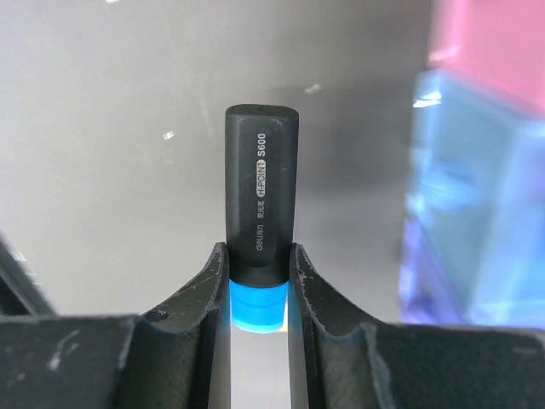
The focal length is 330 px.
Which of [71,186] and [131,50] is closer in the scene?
[131,50]

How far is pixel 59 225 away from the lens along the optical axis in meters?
0.20

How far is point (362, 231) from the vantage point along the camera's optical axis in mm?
200

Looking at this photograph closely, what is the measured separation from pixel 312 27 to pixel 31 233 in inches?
8.03

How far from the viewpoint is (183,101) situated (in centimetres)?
16.2

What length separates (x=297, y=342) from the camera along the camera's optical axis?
97 millimetres

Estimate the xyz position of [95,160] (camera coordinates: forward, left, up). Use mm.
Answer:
(180, 96, 25)

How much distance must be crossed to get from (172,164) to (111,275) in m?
0.10

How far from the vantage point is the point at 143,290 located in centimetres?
23.0

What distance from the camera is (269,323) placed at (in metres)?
0.15

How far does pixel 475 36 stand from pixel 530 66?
1.19 inches

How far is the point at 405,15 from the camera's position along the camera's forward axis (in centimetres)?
14.1

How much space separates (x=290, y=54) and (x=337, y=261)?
12.5 cm

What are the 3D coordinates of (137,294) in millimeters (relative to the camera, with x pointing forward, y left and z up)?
(232, 94, -61)

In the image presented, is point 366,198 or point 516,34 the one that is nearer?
point 516,34

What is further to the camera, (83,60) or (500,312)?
(83,60)

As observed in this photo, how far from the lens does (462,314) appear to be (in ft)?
0.43

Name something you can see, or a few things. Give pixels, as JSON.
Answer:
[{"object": "blue band", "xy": [258, 308]}]
